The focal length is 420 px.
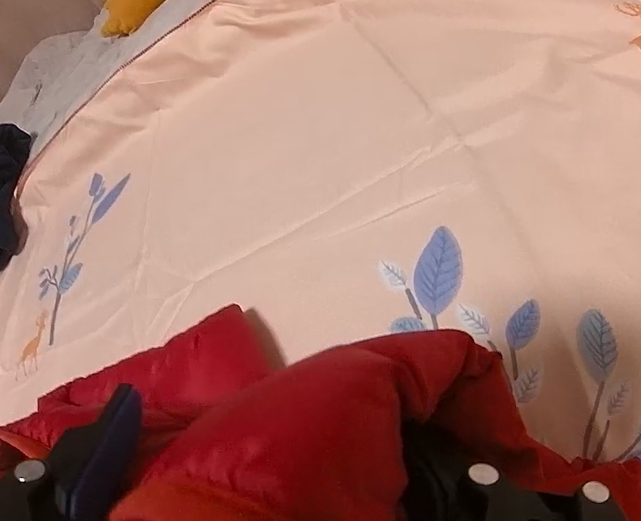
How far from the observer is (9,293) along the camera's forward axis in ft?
1.518

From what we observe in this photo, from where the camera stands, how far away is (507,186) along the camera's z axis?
0.194m

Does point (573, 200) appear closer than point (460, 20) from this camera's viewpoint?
Yes

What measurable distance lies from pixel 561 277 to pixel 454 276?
0.051 meters

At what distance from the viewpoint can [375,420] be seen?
82mm

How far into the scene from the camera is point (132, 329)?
0.282 m

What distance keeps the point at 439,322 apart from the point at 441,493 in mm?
112

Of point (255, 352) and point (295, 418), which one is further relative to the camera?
point (255, 352)

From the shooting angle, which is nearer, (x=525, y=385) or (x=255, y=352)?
(x=525, y=385)

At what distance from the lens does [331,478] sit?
71 millimetres

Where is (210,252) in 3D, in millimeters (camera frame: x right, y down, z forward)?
(-76, -6, 281)

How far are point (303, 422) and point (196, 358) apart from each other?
137 millimetres

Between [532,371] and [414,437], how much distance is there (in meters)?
0.085

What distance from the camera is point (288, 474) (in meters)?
0.069

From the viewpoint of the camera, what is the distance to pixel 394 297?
0.197 metres

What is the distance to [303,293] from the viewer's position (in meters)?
0.225

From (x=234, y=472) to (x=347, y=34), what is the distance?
14.16 inches

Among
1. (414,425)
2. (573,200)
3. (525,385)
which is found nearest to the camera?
(414,425)

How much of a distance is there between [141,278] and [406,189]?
0.695 ft

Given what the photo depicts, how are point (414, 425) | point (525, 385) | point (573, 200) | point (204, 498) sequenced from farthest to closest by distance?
point (573, 200)
point (525, 385)
point (414, 425)
point (204, 498)

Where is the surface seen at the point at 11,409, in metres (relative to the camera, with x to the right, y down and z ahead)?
(-0.309, 0.151, 0.319)

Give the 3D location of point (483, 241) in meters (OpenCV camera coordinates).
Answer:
(0.078, -0.010, 0.188)

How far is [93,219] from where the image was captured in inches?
16.32
